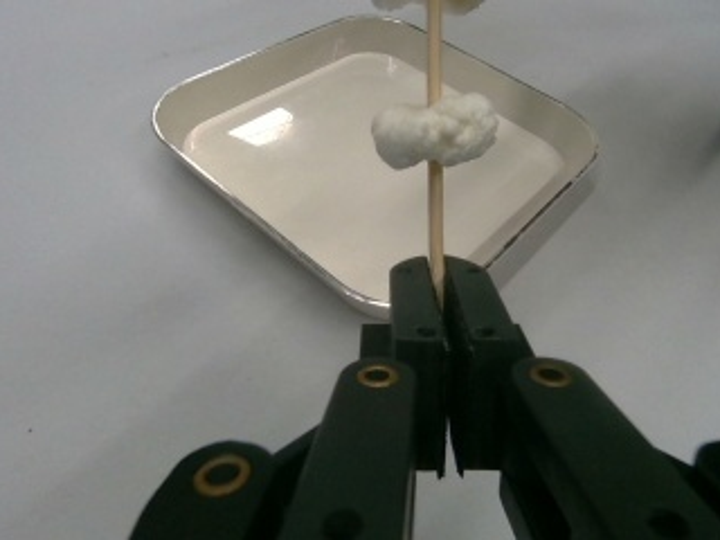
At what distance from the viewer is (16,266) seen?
0.170 m

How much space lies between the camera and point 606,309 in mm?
177

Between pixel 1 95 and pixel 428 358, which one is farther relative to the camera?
pixel 1 95

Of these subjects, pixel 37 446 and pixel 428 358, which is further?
pixel 37 446

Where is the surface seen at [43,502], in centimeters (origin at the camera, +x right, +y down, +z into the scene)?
(-8.0, 5.9, 12.7)

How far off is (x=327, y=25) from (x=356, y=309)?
0.162 m

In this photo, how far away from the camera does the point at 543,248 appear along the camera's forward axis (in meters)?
0.194

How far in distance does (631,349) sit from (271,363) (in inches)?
4.88

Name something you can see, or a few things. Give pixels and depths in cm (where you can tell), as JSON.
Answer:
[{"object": "thin wooden skewer", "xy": [435, 226]}, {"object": "shallow white tray", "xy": [246, 102], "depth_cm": 23.3}]

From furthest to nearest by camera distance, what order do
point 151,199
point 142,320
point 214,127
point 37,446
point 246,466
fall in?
point 214,127, point 151,199, point 142,320, point 37,446, point 246,466

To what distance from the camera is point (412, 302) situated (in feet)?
0.278

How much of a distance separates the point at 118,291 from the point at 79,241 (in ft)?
0.092

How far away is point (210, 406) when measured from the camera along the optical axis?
0.145 metres

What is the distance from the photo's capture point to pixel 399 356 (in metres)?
0.075

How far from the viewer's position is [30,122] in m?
0.217

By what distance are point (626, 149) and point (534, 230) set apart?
0.284 ft

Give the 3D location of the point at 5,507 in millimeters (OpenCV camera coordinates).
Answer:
(-88, 59, 126)

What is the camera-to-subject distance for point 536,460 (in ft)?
0.185
